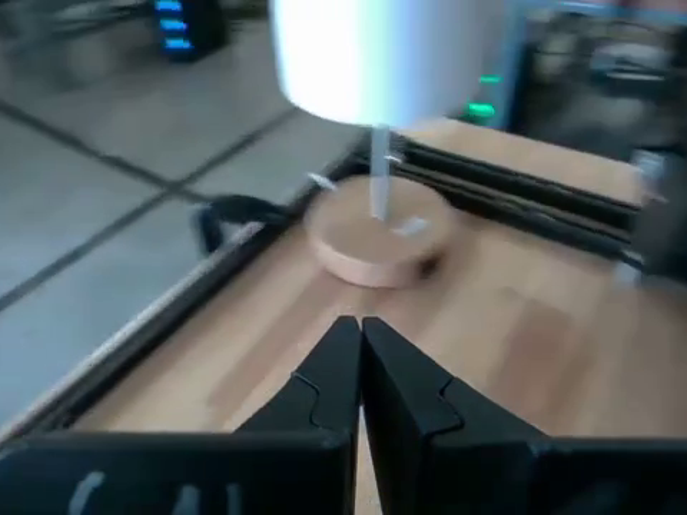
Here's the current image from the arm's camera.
**How far does the spot at (143,159) lie from the point of view of this shot (cm)? Leave out the unit.**
216

**Need to know if the spot at (508,89) is further from the camera than the spot at (414,283).**
Yes

**Tell me the distance between the camera and the spot at (0,69). (in cm) Leave out the unit.**
308

**What's the range from the camera to the spot at (172,256) (cm)? Leave out the unit.**
165

**How far is the spot at (414,283) located from the spot at (367,119) (cm)? Leave out the unit.**
18

**Less than 20cm between the lens and the spot at (367,119)?**
No

**What's the range from the camera to the spot at (620,366) (cm)? Leave out the unit.**
37

